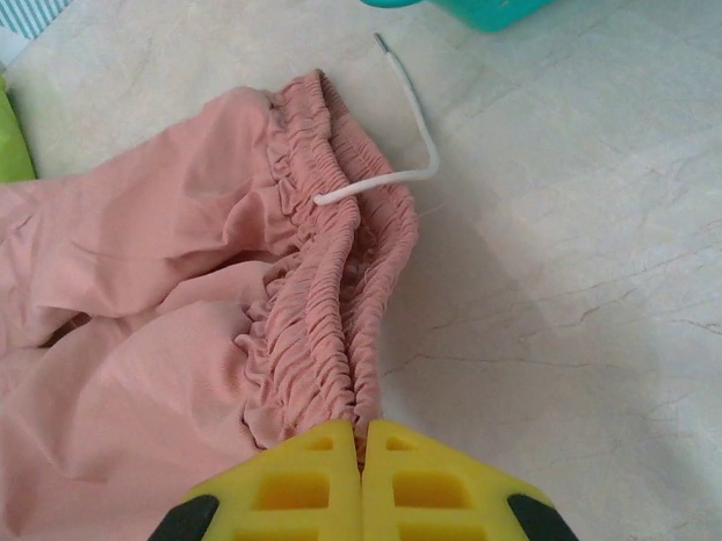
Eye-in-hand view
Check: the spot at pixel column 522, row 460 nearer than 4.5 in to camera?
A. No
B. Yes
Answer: A
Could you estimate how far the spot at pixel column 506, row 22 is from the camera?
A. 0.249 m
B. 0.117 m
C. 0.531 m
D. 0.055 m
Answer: A
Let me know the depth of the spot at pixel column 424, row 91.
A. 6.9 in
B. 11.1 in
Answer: B
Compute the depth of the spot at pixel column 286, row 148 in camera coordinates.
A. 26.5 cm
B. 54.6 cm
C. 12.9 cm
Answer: A
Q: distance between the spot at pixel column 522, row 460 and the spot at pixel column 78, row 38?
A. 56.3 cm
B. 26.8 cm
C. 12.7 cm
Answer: A
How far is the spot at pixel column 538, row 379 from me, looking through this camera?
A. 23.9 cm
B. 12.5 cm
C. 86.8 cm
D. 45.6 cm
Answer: A
